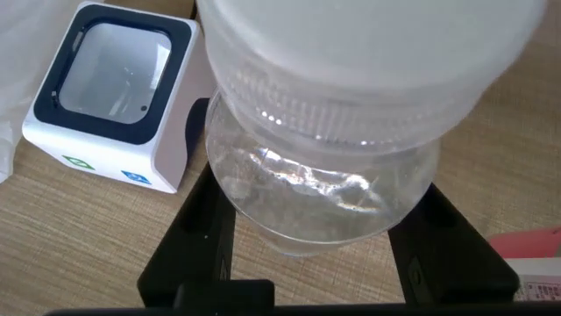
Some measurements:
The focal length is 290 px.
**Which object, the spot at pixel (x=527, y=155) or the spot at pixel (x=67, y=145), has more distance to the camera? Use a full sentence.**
Of the spot at pixel (x=527, y=155) and the spot at pixel (x=67, y=145), the one sitting further away is the spot at pixel (x=527, y=155).

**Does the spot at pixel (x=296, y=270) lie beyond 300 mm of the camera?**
No.

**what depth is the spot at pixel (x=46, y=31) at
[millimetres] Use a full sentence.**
As far as I can tell, the spot at pixel (x=46, y=31) is 217 mm from the camera.

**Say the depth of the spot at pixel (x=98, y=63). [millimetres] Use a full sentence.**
From where the picture was taken, the spot at pixel (x=98, y=63) is about 199 mm away.

